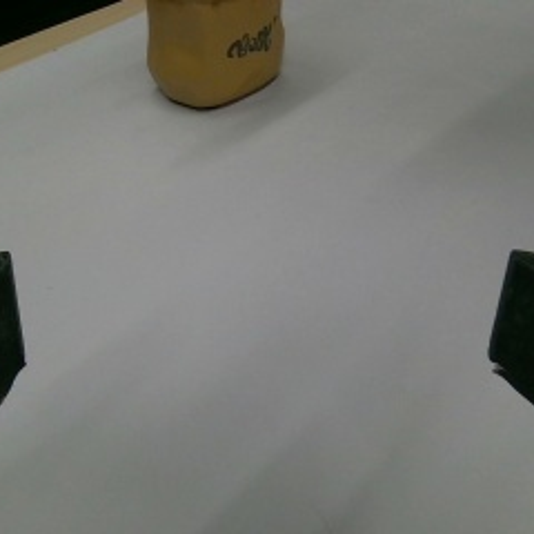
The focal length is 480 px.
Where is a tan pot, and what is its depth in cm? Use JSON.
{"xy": [216, 38], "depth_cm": 25.8}
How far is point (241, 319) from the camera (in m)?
0.18
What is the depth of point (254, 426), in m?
0.15
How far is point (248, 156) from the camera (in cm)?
25.4
